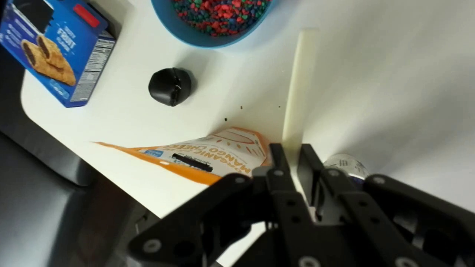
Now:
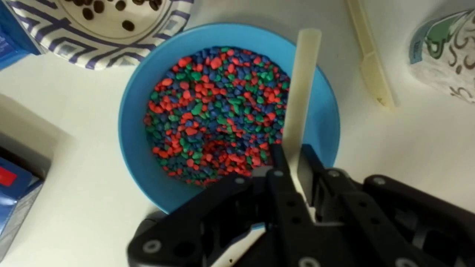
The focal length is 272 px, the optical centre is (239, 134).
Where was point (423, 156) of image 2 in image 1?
[399, 15]
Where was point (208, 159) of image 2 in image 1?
[206, 5]
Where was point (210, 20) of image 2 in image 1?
out of view
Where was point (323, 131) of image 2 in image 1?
out of view
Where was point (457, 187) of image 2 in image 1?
[443, 51]
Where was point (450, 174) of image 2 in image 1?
[432, 35]
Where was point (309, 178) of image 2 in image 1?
on the gripper
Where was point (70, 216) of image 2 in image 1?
[127, 70]
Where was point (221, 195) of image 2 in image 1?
on the gripper
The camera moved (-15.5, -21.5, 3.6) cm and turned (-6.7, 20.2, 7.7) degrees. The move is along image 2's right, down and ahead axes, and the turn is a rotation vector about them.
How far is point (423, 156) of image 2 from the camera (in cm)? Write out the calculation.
Match in image 1: (399, 15)
Lens distortion: small
With the camera's turn undone = (399, 15) rotated by (6.7, -20.2, -7.7) degrees = (276, -21)
Disparity in y = -21 - 156 = -177 px
Pixels from centre = -21 - 134 = -155 px
Depth = (focal length * move down - pixels from centre * move ahead) / disparity = (272 * (-21.5) - (-155) * 3.6) / (-177) = (-5848 - (-558)) / (-177) = -5290 / (-177) = 29.9 cm
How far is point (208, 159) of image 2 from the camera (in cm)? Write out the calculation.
Match in image 1: (206, 5)
Lens distortion: small
With the camera's turn undone = (206, 5) rotated by (6.7, -20.2, -7.7) degrees = (69, -43)
Disparity in y = -43 - 159 = -202 px
Pixels from centre = -43 - 134 = -177 px
Depth = (focal length * move down - pixels from centre * move ahead) / disparity = (272 * (-21.5) - (-177) * 3.6) / (-202) = (-5848 - (-637.2)) / (-202) = -5210.8 / (-202) = 25.8 cm
